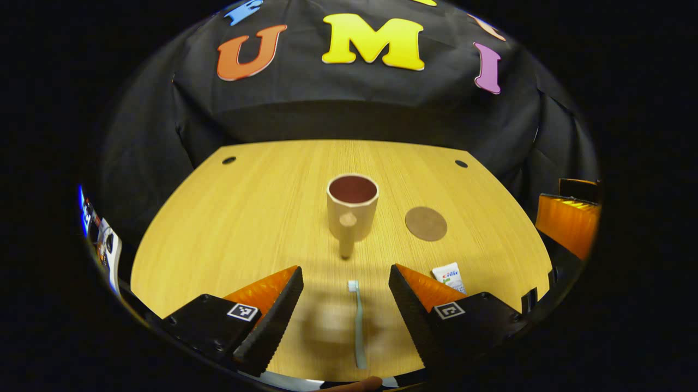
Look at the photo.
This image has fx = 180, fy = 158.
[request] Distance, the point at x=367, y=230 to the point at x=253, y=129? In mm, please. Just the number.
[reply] 616
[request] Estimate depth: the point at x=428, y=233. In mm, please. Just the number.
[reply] 334
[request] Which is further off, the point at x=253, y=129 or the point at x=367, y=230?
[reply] point at x=253, y=129
